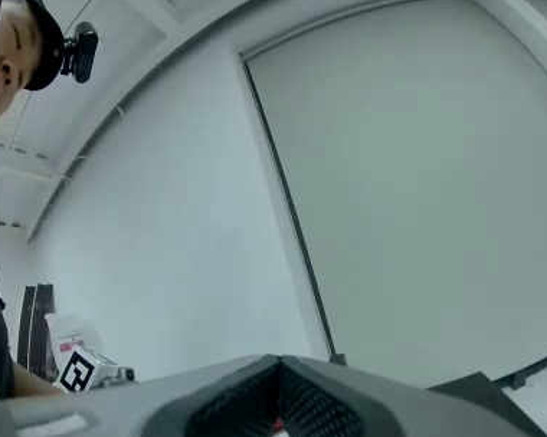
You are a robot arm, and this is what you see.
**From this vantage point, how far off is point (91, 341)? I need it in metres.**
1.15 m

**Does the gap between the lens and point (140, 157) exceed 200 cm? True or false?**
false

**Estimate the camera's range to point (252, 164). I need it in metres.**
0.86 m

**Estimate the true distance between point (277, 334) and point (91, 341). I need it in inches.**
59 in

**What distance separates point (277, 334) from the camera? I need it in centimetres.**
68 cm

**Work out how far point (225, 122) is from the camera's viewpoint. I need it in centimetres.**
97 cm

